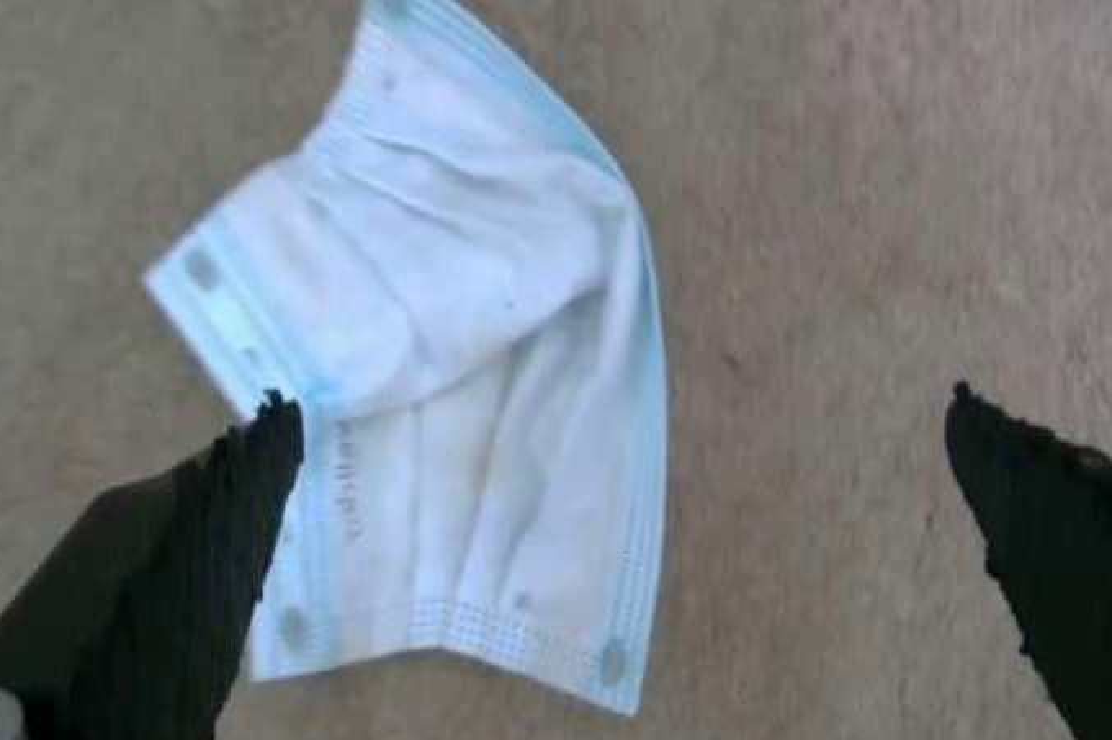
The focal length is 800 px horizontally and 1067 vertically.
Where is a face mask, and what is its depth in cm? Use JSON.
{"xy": [435, 276], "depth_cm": 18.4}
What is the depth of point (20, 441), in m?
0.170
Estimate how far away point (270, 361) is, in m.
0.173
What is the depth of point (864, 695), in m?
0.215
